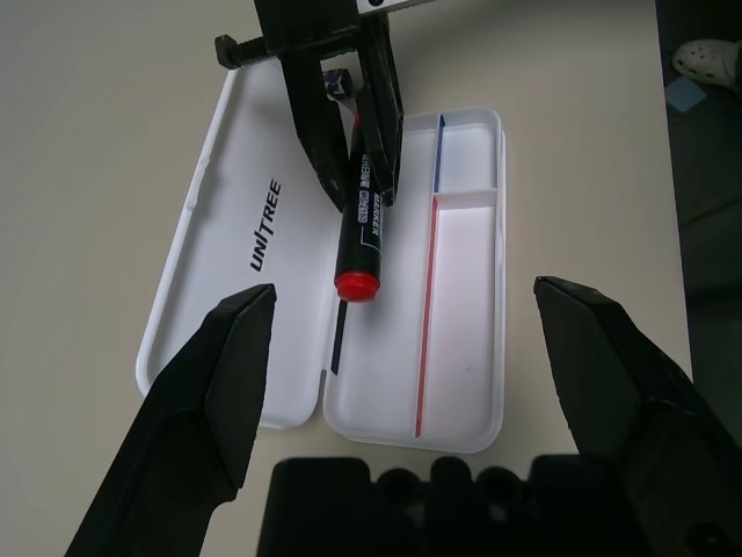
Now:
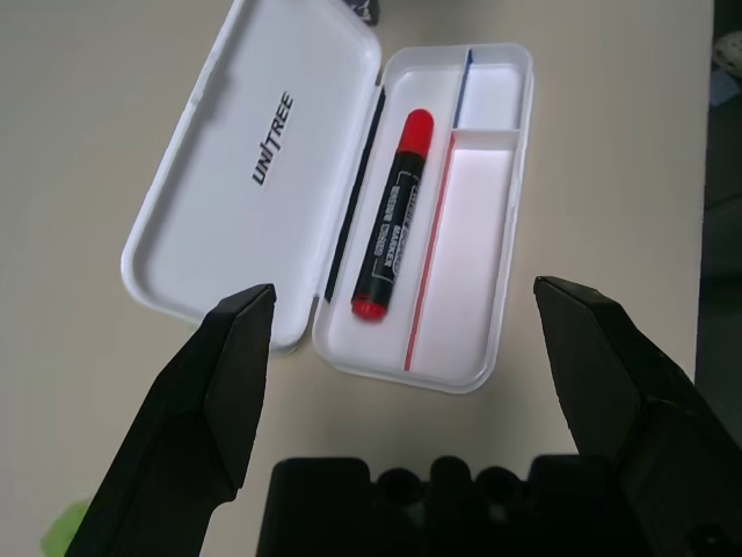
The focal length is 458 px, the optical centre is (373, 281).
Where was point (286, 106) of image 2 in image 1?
[275, 192]
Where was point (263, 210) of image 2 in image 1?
hidden
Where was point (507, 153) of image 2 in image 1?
[488, 210]
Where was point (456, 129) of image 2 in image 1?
[437, 193]
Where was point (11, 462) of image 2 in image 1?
out of view
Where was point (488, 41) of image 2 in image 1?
[456, 106]
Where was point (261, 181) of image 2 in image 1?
[259, 267]
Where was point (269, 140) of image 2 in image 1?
[262, 227]
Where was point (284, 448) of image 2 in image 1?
hidden
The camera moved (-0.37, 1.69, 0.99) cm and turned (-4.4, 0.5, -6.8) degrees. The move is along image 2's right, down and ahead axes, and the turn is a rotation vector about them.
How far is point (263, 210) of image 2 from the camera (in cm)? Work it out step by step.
In image 1: hidden, so can't triangulate
Depth ≈ 21.8 cm
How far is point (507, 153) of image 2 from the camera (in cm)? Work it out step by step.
In image 1: (488, 210)
Lens distortion: small
With the camera's turn undone = (488, 210) rotated by (4.4, -0.5, 6.8) degrees = (495, 188)
Disparity in y = 188 - 153 = 35 px
Pixels from centre = 188 - 281 = -93 px
Depth = (focal length * move down - pixels from centre * move ahead) / disparity = (458 * 1.69 - (-93) * 0.99) / 35 = (774.02 - (-92.07)) / 35 = 866.09 / 35 = 24.7 cm
